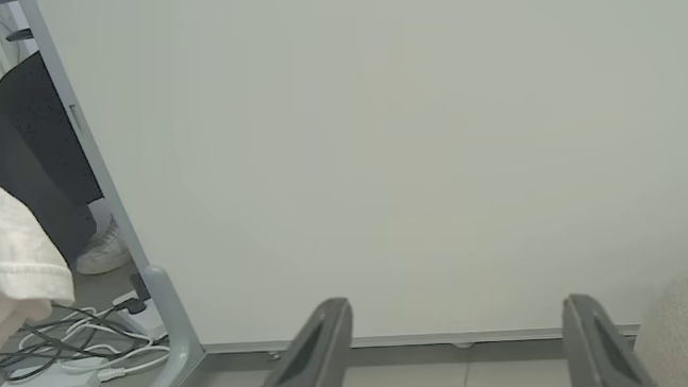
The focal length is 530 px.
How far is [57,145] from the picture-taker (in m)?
1.566

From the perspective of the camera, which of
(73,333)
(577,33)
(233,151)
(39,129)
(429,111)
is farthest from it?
(39,129)

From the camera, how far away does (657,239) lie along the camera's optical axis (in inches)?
26.93

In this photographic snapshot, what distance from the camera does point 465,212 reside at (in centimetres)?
74.8

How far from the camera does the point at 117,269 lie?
166.5cm

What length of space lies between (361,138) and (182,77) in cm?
25.3

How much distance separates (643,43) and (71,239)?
1.621 m

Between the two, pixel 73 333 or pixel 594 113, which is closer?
pixel 594 113

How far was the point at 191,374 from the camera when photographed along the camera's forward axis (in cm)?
96.2

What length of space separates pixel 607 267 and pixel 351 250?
395mm

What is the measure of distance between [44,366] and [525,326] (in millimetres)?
964

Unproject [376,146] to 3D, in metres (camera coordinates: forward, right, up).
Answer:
(0.749, 0.048, 0.065)

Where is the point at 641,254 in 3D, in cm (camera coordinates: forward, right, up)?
(69.8, 43.5, -8.5)

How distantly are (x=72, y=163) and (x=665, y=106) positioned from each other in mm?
1478

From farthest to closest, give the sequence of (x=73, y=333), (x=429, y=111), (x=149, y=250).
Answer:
(x=73, y=333)
(x=149, y=250)
(x=429, y=111)

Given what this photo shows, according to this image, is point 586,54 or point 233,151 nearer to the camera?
point 586,54

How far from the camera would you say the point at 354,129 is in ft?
2.457

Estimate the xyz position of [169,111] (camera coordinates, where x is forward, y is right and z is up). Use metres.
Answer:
(0.814, -0.237, 0.111)

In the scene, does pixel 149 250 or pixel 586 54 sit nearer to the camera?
pixel 586 54

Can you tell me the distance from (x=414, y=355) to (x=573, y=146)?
48.2 cm

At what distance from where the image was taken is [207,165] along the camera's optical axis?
831 mm

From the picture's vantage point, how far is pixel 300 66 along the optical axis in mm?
737

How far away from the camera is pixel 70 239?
1.688 m
